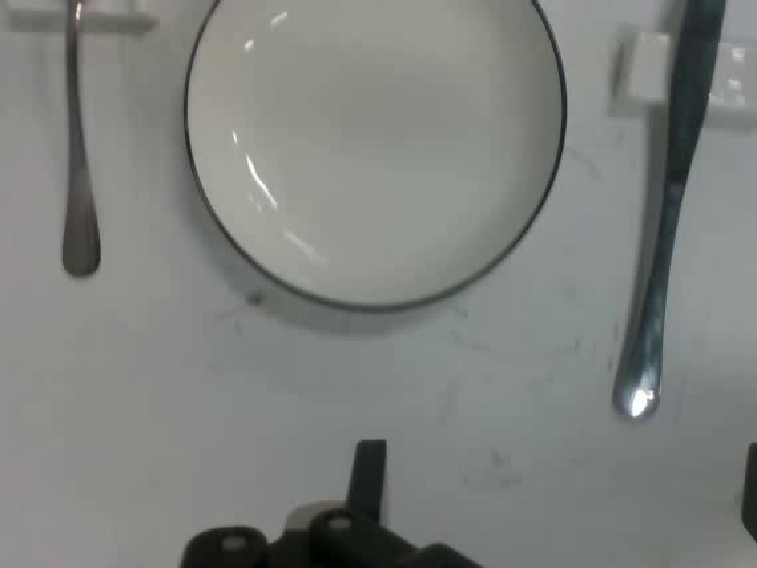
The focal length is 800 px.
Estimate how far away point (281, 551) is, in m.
0.128
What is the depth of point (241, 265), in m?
0.432
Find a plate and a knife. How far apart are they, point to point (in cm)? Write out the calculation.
Plate: pixel (374, 148), depth ~ 41.8 cm
Knife: pixel (672, 201), depth ~ 41.3 cm
Difference in the image plane ~ 15.5 cm
Depth difference = 41.8 - 41.3 = 0.5 cm
Distance = sqrt(difference in the image plane**2 + depth difference**2) = sqrt(15.5**2 + 0.5**2) = 15.5 cm
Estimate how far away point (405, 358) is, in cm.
43.2
